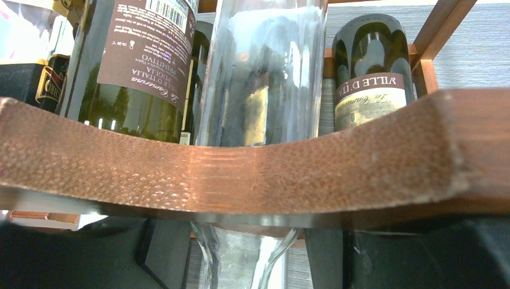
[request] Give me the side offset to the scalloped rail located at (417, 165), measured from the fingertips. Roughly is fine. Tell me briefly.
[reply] Looks like 3 cm right.
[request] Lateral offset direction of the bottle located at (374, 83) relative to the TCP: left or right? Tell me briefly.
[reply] Right for the bottle located at (374, 83).
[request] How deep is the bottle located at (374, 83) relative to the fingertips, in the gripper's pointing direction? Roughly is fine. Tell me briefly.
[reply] 12 cm along the approach axis.
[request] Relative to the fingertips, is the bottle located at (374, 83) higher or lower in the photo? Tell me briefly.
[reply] In the photo, the bottle located at (374, 83) appears higher than the fingertips.
